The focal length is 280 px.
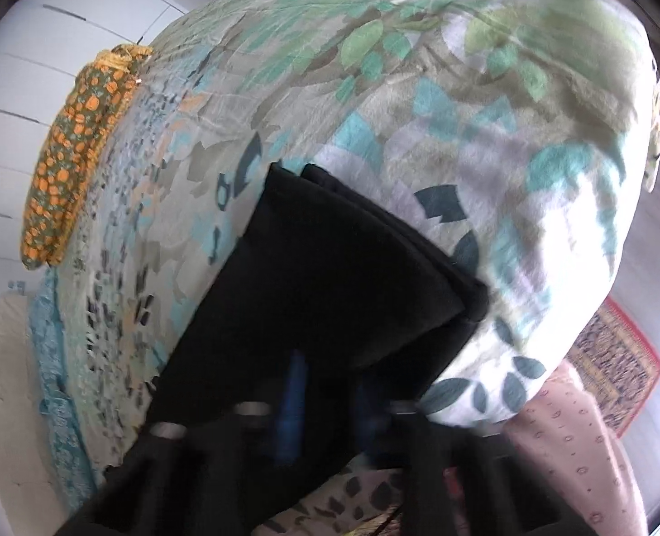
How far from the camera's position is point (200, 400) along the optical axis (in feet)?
0.569

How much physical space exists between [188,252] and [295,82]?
0.179m

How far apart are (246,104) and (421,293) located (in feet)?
0.798

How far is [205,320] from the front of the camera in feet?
0.630

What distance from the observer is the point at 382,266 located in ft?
0.387

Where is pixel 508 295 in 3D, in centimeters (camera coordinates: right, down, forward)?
(7.6, 1.1, 10.2)

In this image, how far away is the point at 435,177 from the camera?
12.8 centimetres

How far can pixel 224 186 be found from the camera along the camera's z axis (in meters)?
0.220

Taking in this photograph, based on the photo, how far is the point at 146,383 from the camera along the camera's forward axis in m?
0.256

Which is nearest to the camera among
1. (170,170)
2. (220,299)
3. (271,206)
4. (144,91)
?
(271,206)

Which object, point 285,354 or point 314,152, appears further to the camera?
point 314,152

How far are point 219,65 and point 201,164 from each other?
184 mm

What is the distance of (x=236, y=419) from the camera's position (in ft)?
0.214

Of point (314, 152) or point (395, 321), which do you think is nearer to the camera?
point (395, 321)

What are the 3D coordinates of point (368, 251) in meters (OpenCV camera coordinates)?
(0.017, -0.007, 0.123)

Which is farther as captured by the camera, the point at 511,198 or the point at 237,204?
the point at 237,204

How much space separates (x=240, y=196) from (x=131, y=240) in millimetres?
259

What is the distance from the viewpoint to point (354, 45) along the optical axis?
0.171 meters

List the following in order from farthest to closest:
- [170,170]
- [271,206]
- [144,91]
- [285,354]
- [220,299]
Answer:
[144,91] → [170,170] → [220,299] → [271,206] → [285,354]

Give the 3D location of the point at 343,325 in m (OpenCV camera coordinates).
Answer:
(0.006, 0.026, 0.124)

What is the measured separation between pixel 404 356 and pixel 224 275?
0.450 feet

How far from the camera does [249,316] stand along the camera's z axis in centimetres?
16.4

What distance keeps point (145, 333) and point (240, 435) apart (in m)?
0.286
